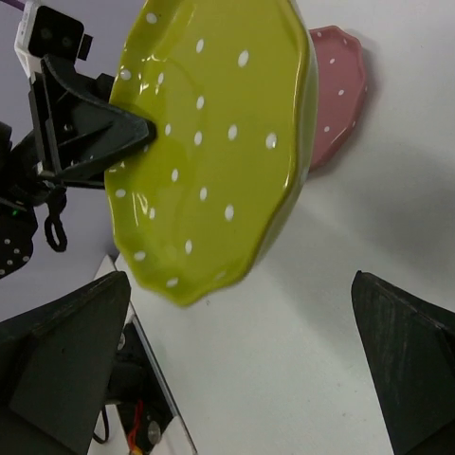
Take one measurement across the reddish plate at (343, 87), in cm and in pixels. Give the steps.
True span ≈ 14.0 cm
Opposite edges: (338, 28), (338, 149)
Span in pixels = 149 − 28 = 121 px
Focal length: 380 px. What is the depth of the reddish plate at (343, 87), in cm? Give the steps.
Distance from the camera = focal length × true span / span in pixels = 380 × 14.0 / 121 = 44.0 cm
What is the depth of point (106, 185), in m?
0.27
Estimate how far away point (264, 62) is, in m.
0.16
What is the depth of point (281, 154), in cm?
15.2
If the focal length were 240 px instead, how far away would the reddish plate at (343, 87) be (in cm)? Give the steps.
Distance from the camera = focal length × true span / span in pixels = 240 × 14.0 / 121 = 27.8 cm
